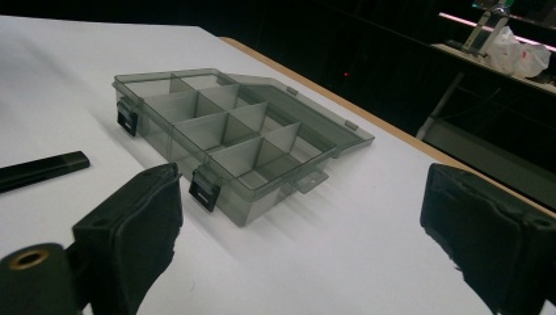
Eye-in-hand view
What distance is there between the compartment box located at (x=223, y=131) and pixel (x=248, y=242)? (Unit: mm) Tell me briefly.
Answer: Roughly 125 mm in a straight line.
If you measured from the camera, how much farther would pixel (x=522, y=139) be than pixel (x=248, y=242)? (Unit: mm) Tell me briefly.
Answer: Depth difference is 1273 mm.
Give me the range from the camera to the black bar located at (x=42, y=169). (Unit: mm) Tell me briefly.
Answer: Somewhere near 207 mm.
